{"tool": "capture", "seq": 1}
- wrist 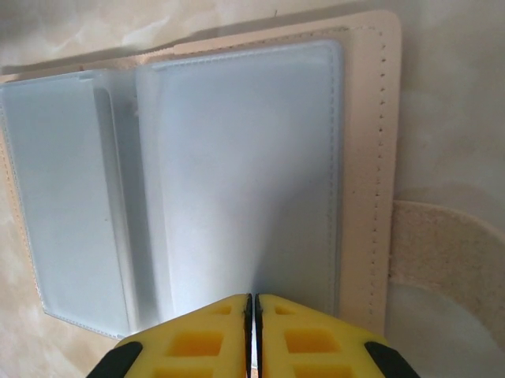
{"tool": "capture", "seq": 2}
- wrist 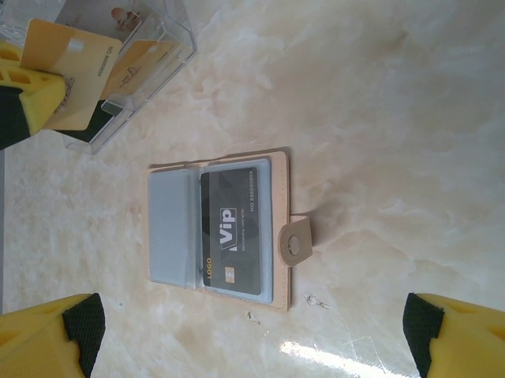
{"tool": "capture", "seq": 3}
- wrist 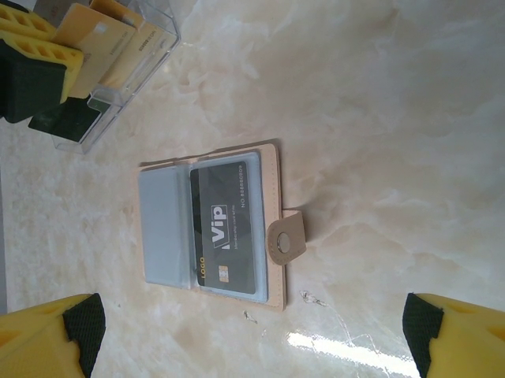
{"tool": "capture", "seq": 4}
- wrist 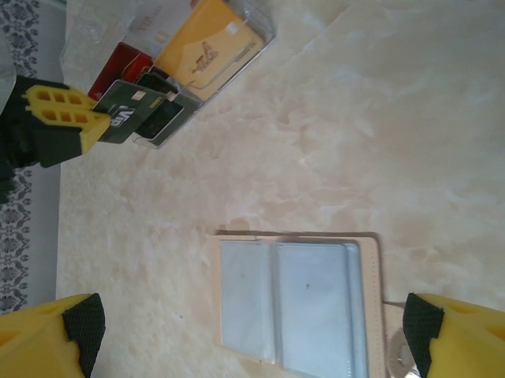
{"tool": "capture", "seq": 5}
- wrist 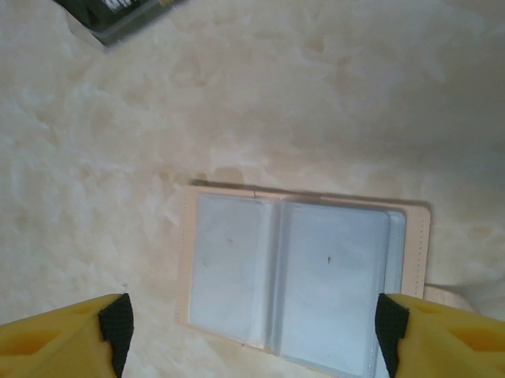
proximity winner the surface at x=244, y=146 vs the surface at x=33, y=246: surface at x=244, y=146
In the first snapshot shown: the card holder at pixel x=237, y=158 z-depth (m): 0.085
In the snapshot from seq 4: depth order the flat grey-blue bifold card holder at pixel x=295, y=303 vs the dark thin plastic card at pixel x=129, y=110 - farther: dark thin plastic card
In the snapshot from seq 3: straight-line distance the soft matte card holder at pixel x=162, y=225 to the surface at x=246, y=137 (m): 0.106
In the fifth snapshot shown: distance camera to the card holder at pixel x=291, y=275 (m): 0.190
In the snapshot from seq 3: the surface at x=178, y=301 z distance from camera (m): 0.260
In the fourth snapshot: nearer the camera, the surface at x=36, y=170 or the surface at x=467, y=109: surface at x=467, y=109
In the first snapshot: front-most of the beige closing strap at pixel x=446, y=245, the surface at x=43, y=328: beige closing strap at pixel x=446, y=245
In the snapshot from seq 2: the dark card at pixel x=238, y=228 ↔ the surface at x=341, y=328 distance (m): 0.090
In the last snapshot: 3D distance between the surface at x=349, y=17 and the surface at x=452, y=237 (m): 0.135
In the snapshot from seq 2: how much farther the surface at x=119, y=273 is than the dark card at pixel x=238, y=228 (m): 0.112
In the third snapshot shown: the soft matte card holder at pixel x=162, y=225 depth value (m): 0.255
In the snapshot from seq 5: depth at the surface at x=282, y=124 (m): 0.199
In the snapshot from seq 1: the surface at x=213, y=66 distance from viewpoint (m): 0.082
